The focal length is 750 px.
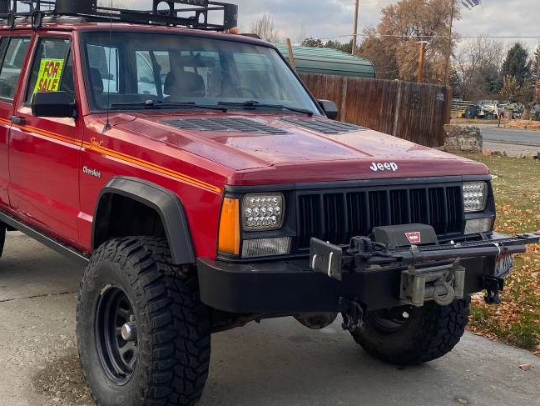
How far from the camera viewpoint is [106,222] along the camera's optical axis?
3.95 metres

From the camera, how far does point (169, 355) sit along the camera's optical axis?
3.32 m

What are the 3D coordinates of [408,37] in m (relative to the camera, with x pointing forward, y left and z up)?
(65.09, -12.01, 14.43)

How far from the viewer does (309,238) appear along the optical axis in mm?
3320

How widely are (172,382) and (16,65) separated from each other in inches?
110

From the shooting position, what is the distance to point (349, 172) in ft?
11.2

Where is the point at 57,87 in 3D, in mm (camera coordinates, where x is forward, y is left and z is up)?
(4462, 1289, 702)

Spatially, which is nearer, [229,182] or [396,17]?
[229,182]

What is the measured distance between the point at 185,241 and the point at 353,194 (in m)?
0.80

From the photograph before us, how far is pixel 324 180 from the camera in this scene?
3.32 meters

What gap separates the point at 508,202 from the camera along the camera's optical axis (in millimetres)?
10172

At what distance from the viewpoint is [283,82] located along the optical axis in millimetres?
4978

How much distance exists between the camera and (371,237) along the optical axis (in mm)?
3425

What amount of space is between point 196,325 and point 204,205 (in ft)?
1.88

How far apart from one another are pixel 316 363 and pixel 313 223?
1.61 meters

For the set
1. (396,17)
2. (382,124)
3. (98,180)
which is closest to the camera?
(98,180)

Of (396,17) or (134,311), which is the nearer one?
(134,311)

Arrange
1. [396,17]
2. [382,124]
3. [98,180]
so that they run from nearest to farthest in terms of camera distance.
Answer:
[98,180], [382,124], [396,17]

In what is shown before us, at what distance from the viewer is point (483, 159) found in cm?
1702

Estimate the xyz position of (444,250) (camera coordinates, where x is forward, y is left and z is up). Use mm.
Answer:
(3423, -786, -212)

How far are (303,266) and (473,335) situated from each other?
2649mm

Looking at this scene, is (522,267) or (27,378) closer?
(27,378)

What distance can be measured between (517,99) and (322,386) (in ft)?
190
